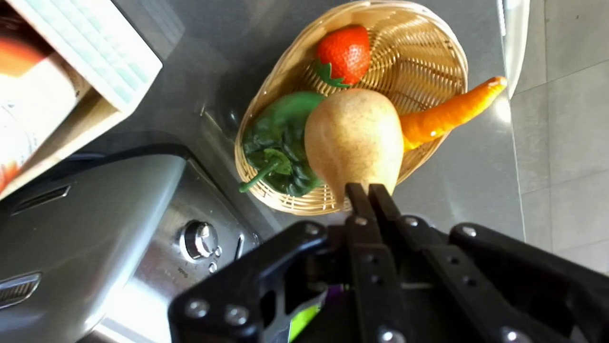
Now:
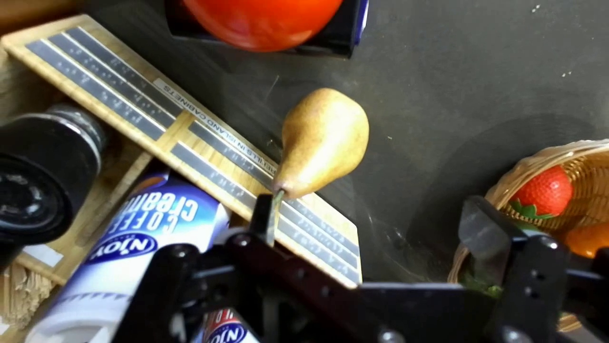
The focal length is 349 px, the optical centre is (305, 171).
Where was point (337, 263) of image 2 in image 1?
[104, 71]
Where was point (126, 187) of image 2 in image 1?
out of view
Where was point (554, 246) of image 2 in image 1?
on the gripper
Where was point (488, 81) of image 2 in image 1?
out of view
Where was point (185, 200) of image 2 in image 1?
out of view
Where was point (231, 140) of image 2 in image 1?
out of view
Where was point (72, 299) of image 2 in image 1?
out of view
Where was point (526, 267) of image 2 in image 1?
on the gripper
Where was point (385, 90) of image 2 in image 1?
out of view
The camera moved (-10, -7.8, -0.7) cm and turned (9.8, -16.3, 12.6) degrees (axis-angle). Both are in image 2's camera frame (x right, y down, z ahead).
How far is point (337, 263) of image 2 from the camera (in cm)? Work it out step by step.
Match in image 1: (104, 71)
Lens distortion: small
Corrected for the turn = (104, 71) rotated by (-9.8, 16.3, -12.6) degrees = (215, 170)
Disparity in x = 215 - 337 = -122 px
Pixels from centre = 215 - 305 = -90 px
Depth = (focal length · move right - pixels from centre · move ahead) / disparity = (349 · (-10) - (-90) · (-0.7)) / (-122) = (-3490 - 63) / (-122) = -3553 / (-122) = 29.1 cm
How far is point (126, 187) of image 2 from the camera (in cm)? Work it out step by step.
Match in image 1: out of view, so can't triangulate
Depth by eye ≈ 25.4 cm
